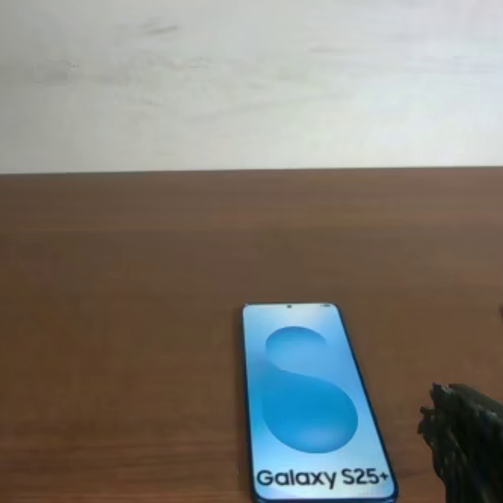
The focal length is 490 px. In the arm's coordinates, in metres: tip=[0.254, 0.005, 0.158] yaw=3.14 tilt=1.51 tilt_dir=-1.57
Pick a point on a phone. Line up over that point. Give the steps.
Phone: pixel (317, 449)
Where the gripper would land: below the picture
Offset right in the picture ≈ 0.055 m
Offset up in the picture ≈ 0.112 m
Picture right, in the arm's axes = (cos(yaw), sin(yaw)) = (cos(3.14), sin(3.14)) = (-1.000, 0.002)
Picture up, in the arm's axes = (-sin(yaw), cos(yaw)) = (-0.002, -1.000)
Move = offset right · picture right + offset up · picture up = 0.055 · (-1.000, 0.002) + 0.112 · (-0.002, -1.000) = (-0.055, -0.112) m
New position = tip + move = (0.254, 0.005) + (-0.055, -0.112) = (0.199, -0.107) m
Distance to move = √((-0.055)² + (-0.112)²) = 0.125 m
Lined up before moving (within 0.02 m)? 0.125 ≥ 0.02, so no
